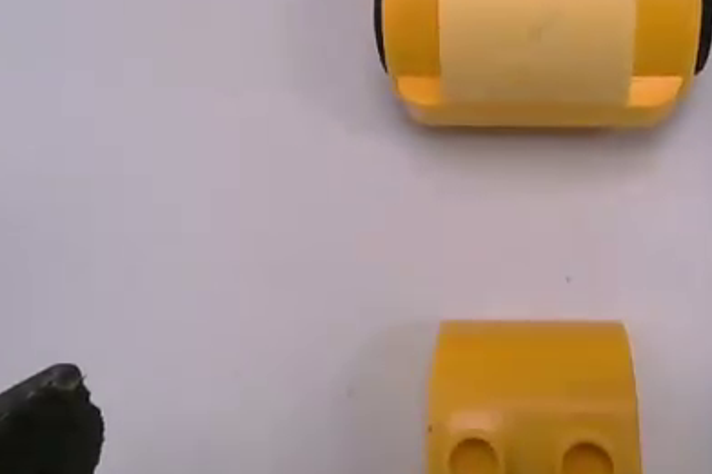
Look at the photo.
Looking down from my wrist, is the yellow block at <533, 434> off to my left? No.
